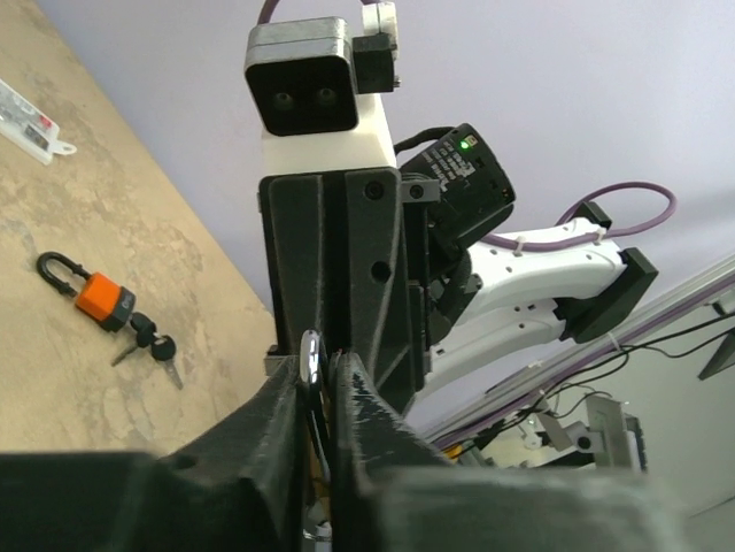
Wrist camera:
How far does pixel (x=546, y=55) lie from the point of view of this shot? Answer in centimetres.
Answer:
Looks like 69 centimetres.
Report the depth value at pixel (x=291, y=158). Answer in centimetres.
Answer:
Somewhere near 22 centimetres.
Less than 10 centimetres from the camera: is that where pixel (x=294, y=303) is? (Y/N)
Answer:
N
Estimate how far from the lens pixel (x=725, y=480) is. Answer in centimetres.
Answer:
246 centimetres or so.
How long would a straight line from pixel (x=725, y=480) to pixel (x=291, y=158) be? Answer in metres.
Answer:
Just about 3.06 metres.
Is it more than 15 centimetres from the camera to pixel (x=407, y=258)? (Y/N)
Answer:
Y
